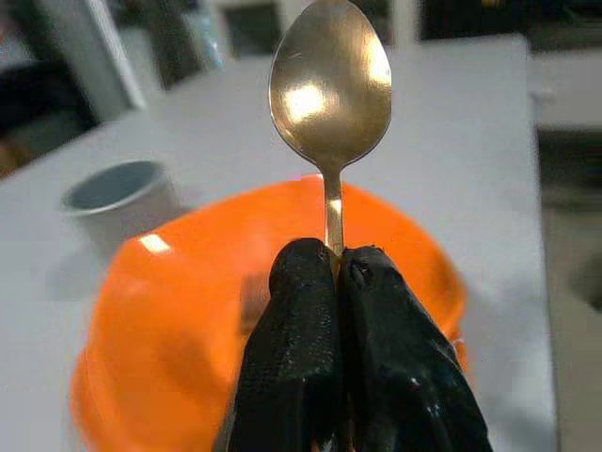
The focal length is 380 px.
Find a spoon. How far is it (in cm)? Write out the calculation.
Location: (329, 89)
Edge pixels: (276, 127), (388, 127)
Apparent size = 388 - 276 = 112 px
Real size ≈ 3.4 cm
Depth = focal length × real size / apparent size = 380 × 3.4 / 112 = 11.5 cm
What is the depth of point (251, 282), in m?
0.249
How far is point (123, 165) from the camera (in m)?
0.304
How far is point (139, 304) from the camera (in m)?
0.218
